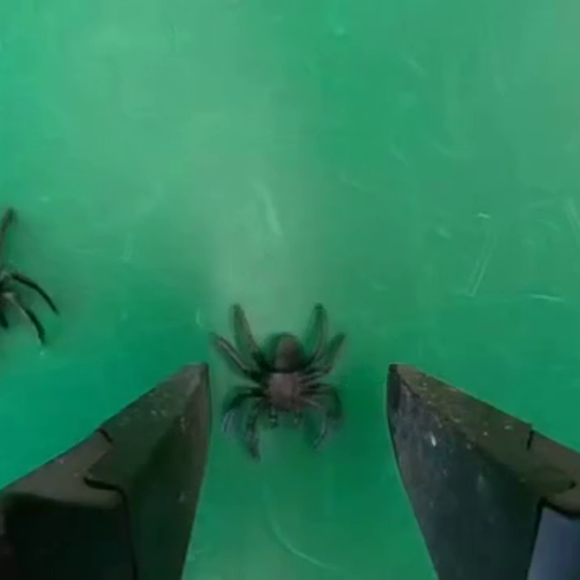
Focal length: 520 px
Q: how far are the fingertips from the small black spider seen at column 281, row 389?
0.4 centimeters.
